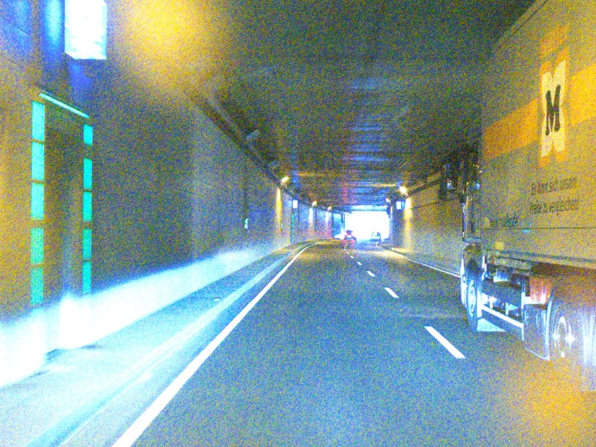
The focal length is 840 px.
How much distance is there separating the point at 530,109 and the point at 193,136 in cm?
855

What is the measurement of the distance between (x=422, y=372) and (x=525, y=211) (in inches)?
87.8

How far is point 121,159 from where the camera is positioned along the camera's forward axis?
35.4ft

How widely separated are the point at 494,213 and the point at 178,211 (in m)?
6.01

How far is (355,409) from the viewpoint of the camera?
7.21m

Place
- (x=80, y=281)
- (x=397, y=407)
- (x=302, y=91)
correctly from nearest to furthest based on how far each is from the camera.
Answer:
(x=397, y=407) < (x=80, y=281) < (x=302, y=91)

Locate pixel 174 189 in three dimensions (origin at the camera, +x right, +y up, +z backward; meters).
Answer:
(-2.12, 0.55, -14.66)

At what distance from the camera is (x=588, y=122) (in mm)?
7395

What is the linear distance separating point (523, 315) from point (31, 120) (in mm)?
6415

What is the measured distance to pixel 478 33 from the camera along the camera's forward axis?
13977 millimetres

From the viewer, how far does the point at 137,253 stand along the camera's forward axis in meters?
11.8

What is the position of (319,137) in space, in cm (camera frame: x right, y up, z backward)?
(79, 295, -3041)

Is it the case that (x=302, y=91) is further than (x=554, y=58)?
Yes

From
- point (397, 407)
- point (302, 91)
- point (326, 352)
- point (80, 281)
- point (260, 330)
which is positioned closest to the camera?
point (397, 407)

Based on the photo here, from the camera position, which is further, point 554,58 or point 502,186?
point 502,186

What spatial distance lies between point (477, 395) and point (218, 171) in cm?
1355

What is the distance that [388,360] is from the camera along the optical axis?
9.87m

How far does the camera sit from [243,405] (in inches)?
293

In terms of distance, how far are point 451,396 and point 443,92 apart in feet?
43.1

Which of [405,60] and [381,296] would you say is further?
[381,296]

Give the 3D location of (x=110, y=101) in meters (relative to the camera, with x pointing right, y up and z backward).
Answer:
(-2.21, 1.38, -10.09)

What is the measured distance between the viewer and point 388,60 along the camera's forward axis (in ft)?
54.1

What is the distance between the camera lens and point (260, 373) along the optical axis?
29.0 ft
